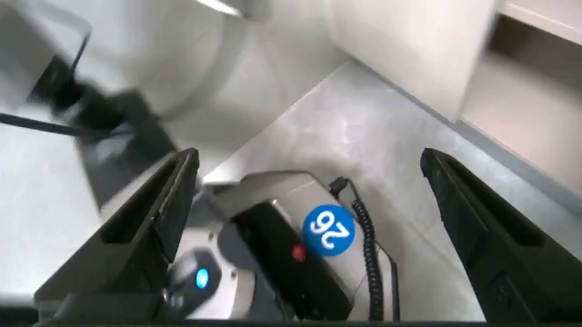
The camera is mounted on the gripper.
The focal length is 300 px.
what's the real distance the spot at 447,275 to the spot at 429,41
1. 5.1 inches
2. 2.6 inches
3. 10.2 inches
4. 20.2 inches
4. 20.2 inches
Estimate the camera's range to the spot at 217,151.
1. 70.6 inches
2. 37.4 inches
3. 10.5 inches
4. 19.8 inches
2. 37.4 inches
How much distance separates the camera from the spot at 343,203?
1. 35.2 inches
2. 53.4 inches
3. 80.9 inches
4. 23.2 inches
4. 23.2 inches
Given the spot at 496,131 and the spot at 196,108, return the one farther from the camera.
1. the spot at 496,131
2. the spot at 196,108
2. the spot at 196,108
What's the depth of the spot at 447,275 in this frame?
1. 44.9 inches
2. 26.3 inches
2. 26.3 inches
